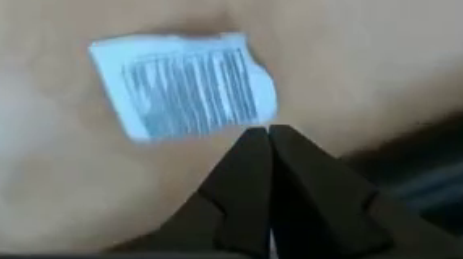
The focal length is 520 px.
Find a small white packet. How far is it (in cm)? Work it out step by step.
Position in the image: (188, 86)
Endpoints: (108, 93), (265, 72)
Apparent span = sqrt((265 - 108)^2 + (93 - 72)^2) = 158 px
True span: about 5.5 cm
Depth = focal length * true span / apparent span = 520 * 5.5 / 158 = 18.1 cm
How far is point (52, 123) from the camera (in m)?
0.20
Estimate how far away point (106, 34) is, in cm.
16.4
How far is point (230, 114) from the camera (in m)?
0.19
